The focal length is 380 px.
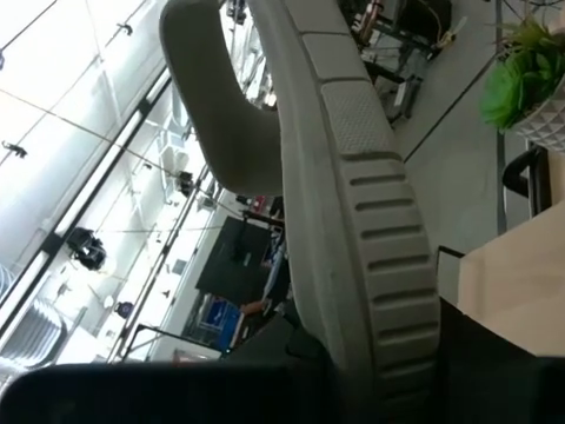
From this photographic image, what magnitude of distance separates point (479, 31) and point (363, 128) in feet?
12.046

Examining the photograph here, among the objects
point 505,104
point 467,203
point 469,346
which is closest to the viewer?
point 469,346

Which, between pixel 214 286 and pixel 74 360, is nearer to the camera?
pixel 214 286

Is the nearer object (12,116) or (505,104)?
(505,104)

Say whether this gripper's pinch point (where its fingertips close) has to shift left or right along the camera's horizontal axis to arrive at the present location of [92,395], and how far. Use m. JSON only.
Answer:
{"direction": "left", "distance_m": 0.040}

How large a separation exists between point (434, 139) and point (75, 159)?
313.7cm

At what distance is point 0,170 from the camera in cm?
280.9

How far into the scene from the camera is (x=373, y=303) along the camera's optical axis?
0.060 meters

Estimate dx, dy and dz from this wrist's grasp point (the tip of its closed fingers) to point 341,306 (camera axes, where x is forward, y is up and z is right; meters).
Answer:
(-0.048, 0.005, -0.012)

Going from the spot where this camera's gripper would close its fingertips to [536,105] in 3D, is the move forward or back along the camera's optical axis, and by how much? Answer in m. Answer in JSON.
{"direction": "forward", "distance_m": 0.307}

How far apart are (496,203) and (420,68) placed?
2.728 m

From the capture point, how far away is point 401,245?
0.061m

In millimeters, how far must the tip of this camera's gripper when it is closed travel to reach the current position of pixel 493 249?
318

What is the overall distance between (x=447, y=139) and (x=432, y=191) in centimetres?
44.6

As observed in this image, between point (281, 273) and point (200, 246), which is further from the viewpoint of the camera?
point (200, 246)

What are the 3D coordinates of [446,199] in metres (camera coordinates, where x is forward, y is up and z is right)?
(2.589, 0.088, 1.163)

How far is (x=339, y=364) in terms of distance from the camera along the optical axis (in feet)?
0.199

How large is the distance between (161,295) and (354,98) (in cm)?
471.2

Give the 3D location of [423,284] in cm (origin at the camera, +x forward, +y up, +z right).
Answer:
(6.0, -1.2, 2.3)

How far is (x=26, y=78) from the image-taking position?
2.790 meters

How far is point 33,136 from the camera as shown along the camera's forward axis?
2991 mm

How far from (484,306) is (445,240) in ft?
7.334

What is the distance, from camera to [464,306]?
0.373 metres

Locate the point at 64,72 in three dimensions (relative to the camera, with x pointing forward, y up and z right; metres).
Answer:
(3.100, 1.067, -1.657)

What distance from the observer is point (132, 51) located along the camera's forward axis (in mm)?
3799

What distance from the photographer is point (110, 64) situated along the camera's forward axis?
11.718 ft

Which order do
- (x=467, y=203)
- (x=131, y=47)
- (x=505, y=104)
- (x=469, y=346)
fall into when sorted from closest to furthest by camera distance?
1. (x=469, y=346)
2. (x=505, y=104)
3. (x=467, y=203)
4. (x=131, y=47)
